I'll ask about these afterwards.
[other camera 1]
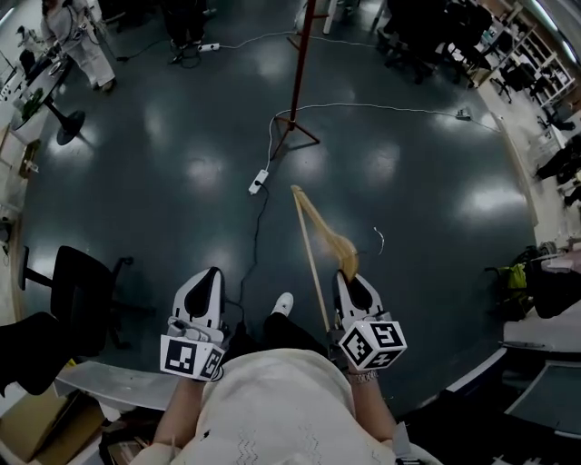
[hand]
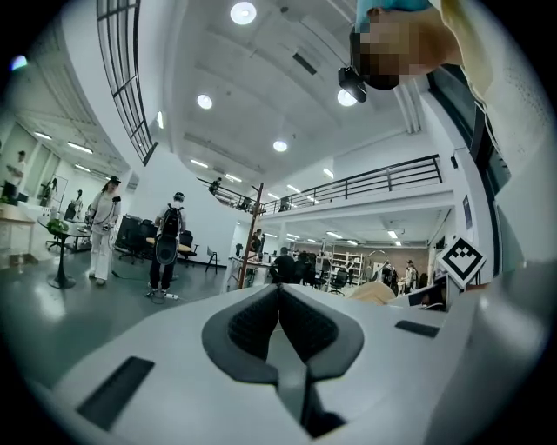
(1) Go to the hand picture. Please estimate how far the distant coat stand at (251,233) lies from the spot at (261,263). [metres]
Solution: 2.19 metres
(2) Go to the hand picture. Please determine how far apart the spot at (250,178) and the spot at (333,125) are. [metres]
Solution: 6.56 metres
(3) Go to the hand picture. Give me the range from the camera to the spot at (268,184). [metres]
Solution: 9.58 metres
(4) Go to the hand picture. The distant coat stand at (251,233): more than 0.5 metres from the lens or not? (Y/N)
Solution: Y
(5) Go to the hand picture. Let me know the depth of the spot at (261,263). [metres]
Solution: 3.12 metres
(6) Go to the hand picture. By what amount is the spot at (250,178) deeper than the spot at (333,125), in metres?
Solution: 4.89 metres
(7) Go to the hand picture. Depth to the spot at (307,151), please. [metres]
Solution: 6.04 metres
